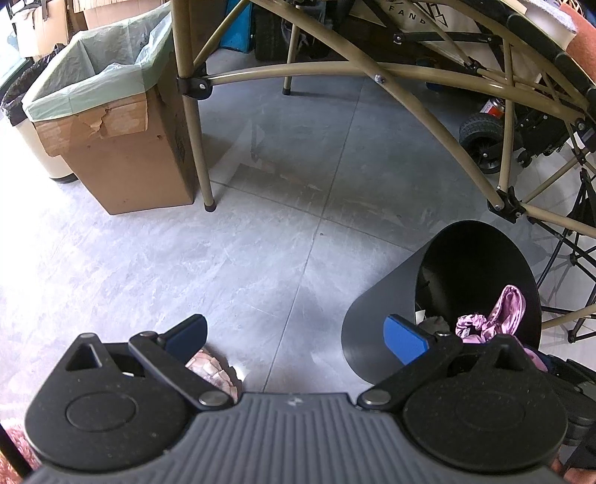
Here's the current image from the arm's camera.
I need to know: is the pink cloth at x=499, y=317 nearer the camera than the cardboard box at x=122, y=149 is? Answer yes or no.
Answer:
Yes.
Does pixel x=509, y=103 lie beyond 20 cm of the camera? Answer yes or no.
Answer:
Yes.
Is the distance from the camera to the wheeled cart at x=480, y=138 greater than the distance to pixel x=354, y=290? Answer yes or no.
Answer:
Yes.
